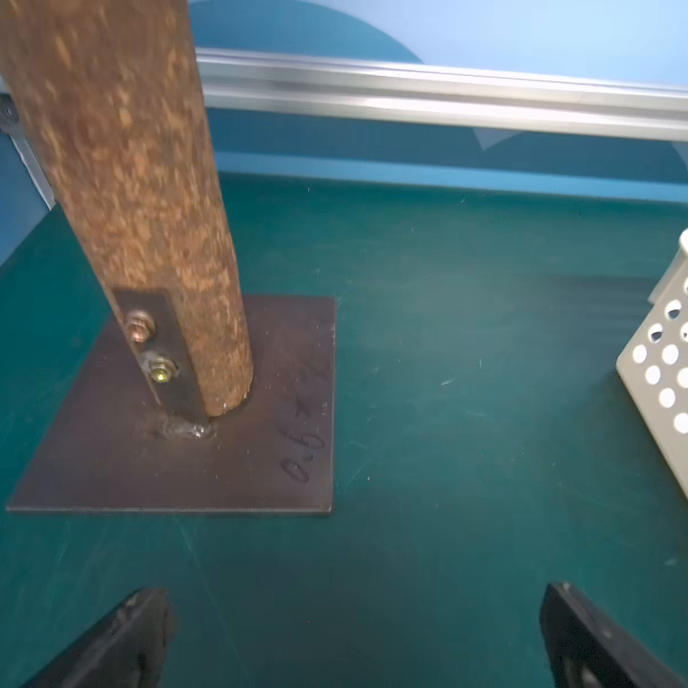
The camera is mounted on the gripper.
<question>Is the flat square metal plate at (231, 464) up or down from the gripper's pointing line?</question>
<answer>To aim directly at the flat square metal plate at (231, 464), the end effector must shift, in its own frame, down.</answer>
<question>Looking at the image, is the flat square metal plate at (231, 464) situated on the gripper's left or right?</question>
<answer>In the photo, the flat square metal plate at (231, 464) is found to the left of the gripper.</answer>
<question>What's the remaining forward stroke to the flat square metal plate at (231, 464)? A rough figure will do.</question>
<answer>Measured along the approach axis, the fingertips are short of the flat square metal plate at (231, 464) by 0.08 meters.</answer>
